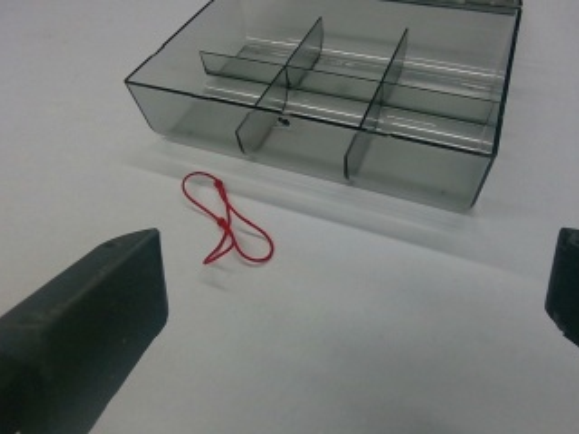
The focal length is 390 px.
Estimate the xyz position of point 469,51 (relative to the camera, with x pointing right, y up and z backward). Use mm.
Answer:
(114, 105, -240)

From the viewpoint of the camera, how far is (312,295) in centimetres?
17.0

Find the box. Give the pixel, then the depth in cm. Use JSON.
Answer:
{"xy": [333, 89], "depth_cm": 24.8}

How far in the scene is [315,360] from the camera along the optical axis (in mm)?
153

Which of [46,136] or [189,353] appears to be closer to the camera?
[189,353]

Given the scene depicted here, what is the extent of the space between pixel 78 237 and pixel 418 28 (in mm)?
233

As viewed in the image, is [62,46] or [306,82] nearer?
[306,82]

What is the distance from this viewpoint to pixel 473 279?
16.5cm

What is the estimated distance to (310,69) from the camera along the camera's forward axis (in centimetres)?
26.3

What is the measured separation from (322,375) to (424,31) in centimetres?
21.6

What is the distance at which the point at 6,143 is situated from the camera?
260 millimetres

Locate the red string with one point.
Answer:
(227, 221)

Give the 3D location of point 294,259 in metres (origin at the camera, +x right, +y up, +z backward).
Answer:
(0.003, -0.020, -0.182)

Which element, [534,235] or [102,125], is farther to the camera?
[102,125]

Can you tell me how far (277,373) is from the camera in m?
0.153

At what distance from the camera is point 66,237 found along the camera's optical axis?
20.7 cm

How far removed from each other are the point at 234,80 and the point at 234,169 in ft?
0.227

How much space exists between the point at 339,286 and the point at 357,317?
0.016 m

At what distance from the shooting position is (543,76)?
0.240 metres
